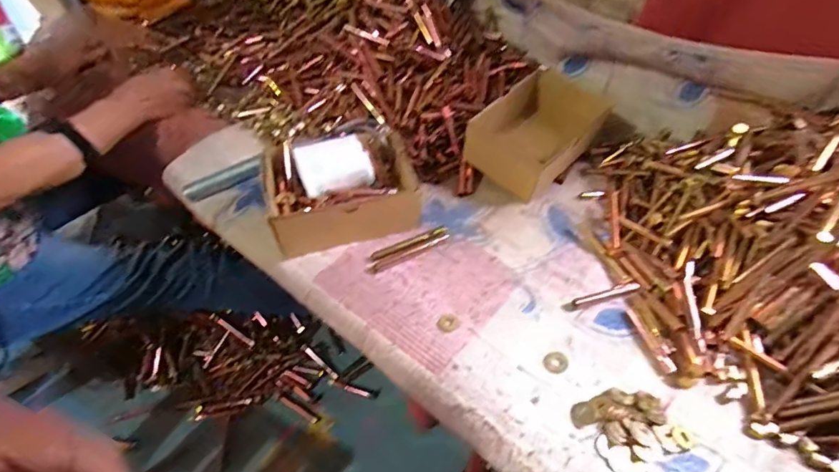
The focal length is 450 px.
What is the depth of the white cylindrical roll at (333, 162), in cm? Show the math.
Endpoints: (297, 174), (370, 156)
True span: about 9.8 cm
Span in the image = sqrt((370 - 297)^2 + (174 - 156)^2) = 75 px
Depth = focal length * true span / span in the image = 450 * 9.8 / 75 = 58.8 cm
